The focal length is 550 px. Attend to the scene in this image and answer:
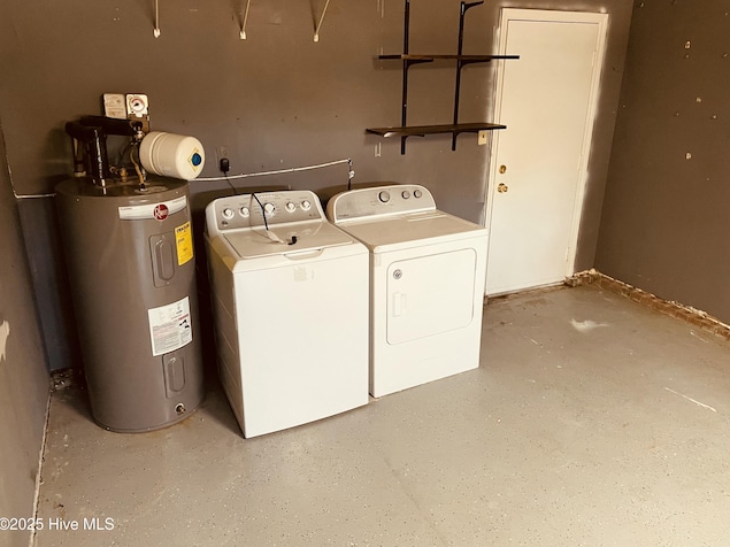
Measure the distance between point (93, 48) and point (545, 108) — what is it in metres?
2.71

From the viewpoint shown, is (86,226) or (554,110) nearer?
(86,226)

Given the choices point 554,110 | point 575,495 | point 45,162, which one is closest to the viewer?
point 575,495

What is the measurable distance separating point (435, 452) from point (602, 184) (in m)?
2.66

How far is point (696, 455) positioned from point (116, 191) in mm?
2672

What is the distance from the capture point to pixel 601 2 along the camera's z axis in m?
3.61

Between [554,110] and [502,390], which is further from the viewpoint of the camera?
[554,110]

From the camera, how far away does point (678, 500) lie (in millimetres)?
2124

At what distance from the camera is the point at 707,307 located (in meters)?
3.49

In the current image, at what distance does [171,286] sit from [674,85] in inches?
127

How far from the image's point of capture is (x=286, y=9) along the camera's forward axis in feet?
9.17

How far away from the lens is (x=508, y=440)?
247cm

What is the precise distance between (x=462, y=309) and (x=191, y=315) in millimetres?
1360

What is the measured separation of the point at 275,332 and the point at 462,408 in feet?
3.34

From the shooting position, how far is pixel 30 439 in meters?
2.10

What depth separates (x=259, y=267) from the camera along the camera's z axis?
7.39ft

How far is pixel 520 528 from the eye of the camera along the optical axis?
1.99 m

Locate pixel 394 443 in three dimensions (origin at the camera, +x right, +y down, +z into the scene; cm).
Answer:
(13, 75, 246)

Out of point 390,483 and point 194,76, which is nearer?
point 390,483

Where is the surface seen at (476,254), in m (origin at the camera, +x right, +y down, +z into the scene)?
(0.57, -0.10, 2.82)

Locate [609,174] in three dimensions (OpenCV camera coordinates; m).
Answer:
(1.80, -0.73, 4.05)

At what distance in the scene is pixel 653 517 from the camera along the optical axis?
6.69ft

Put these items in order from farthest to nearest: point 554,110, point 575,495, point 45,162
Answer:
point 554,110 → point 45,162 → point 575,495
